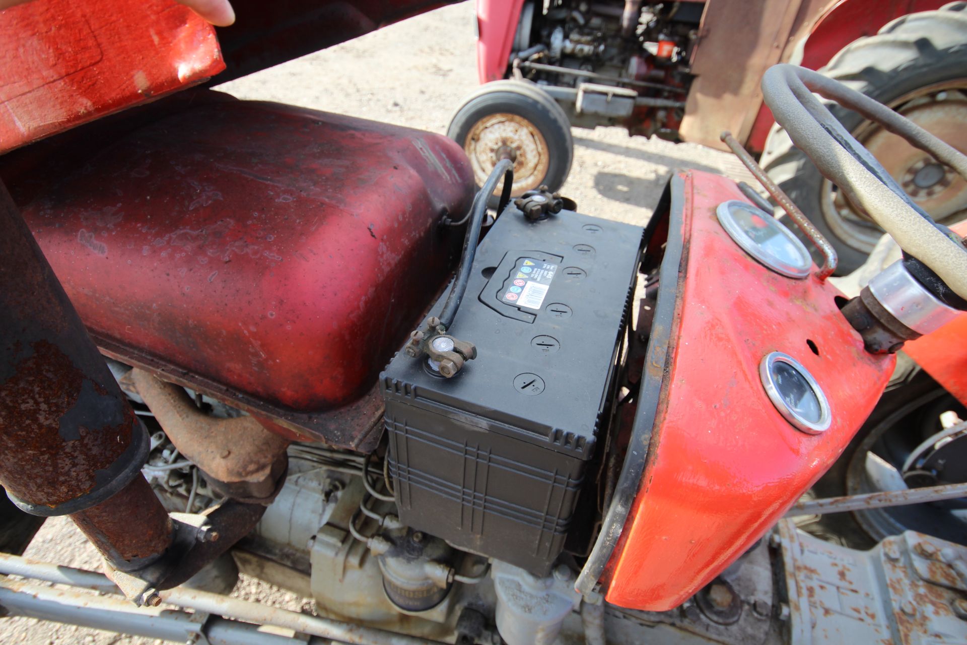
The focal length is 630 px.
The black battery at (514, 388) width?
Answer:
7.9 in
What's the length of the vector from the black battery at (514, 388) to the chrome trim ring at (758, 248)?
Answer:
13.0 in
Compute the real length of the black battery at (514, 388).
Answer:
12.8 in
How much is the width of the rusty exhaust pipe at (217, 442)?
Answer:
2.9 in
Which is at a greater distance from the camera, the black battery at (514, 388) or the rusty exhaust pipe at (217, 442)?
Answer:
the rusty exhaust pipe
What's the physical length of the chrome trim ring at (758, 248)?
Answer:
4.8 in
